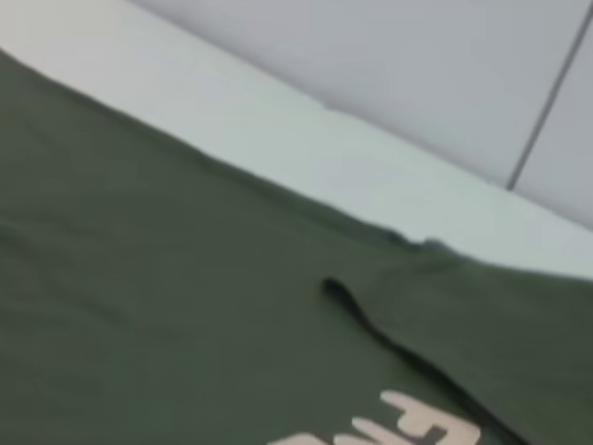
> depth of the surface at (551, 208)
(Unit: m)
0.988 m from the camera.
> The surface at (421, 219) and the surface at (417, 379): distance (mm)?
roughly 289 mm
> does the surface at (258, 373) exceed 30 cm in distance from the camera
Yes.
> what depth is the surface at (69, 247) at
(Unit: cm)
Roughly 54.1 cm.
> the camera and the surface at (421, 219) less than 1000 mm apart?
Yes.
